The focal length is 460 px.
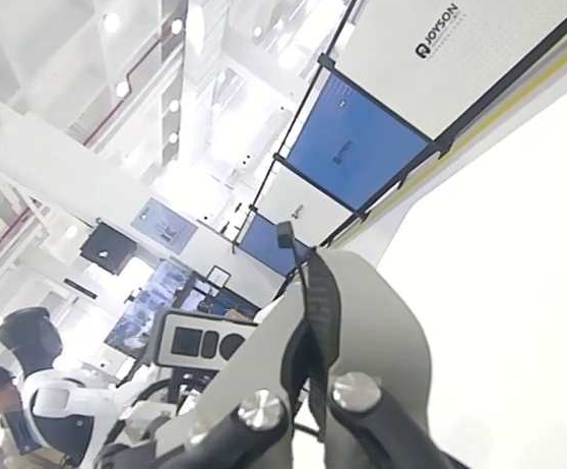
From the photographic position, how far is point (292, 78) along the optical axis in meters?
5.94

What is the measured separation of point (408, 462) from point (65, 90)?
5210 mm

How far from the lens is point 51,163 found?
3938 millimetres

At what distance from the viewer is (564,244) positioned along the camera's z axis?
12.83 inches

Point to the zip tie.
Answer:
(284, 235)

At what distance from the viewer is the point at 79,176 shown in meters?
3.99

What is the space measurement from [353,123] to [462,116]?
827 millimetres

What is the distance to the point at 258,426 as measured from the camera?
0.08 m

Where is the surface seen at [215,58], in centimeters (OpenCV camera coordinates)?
(-76.0, -208.2, 588.0)

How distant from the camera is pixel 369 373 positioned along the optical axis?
0.10 metres

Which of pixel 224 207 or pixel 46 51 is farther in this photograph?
pixel 224 207

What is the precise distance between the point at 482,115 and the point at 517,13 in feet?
2.21

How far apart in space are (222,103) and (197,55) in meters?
0.62

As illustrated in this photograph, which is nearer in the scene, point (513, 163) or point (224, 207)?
point (513, 163)

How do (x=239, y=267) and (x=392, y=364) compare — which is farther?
(x=239, y=267)

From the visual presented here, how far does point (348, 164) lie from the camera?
3753 millimetres

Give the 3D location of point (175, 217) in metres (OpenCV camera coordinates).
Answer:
(-0.922, -0.121, 4.205)

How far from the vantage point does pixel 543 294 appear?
0.32 metres
